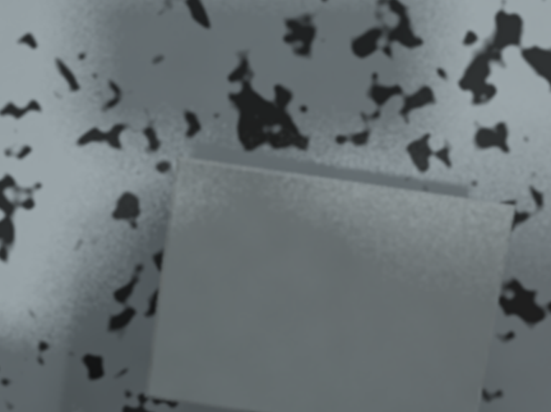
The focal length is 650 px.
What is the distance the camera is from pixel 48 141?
0.480 ft

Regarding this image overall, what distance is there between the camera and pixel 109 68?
0.478ft

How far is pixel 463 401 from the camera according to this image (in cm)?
12.0

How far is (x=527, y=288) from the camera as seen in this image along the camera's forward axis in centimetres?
14.8

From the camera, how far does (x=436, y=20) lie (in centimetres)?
14.5

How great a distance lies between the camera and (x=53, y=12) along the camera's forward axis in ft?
0.476

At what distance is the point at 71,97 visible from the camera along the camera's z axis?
0.146 m

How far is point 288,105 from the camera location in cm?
14.6

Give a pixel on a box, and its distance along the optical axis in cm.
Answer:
(328,299), 11.9 cm
